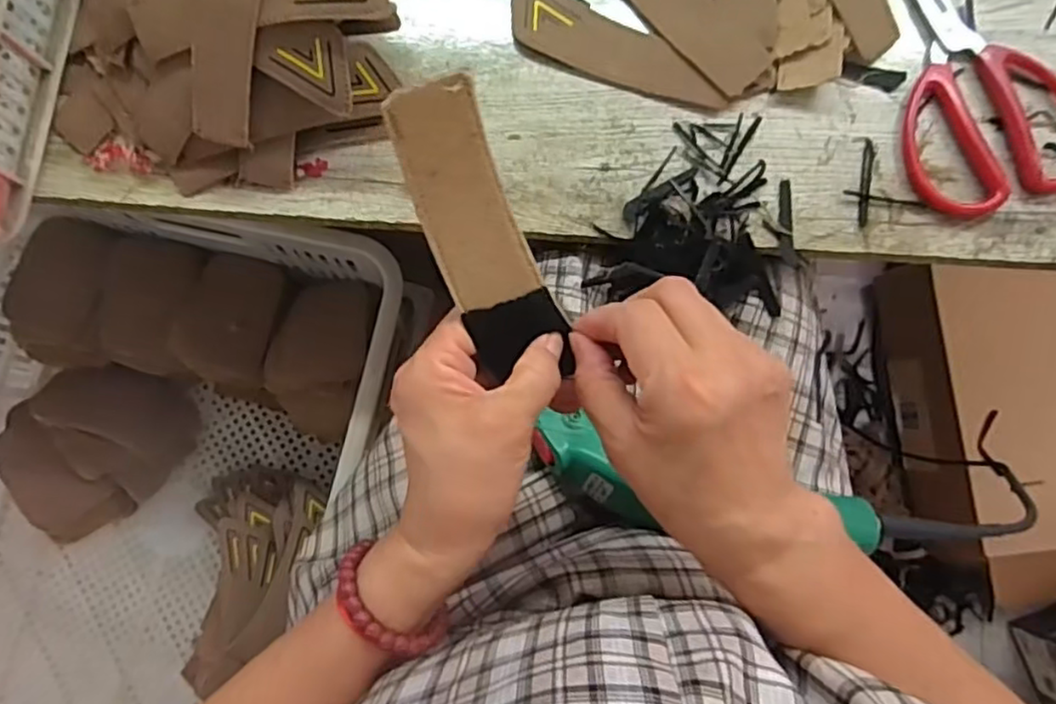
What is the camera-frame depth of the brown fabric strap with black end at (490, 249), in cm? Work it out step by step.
Opposite edges: (446, 77), (562, 379)
True span across the view: about 13.4 cm
Apparent span = sqrt((562 - 446)^2 + (379 - 77)^2) = 324 px
Focal length: about 680 px
Depth = focal length * true span / apparent span = 680 * 13.4 / 324 = 28.1 cm
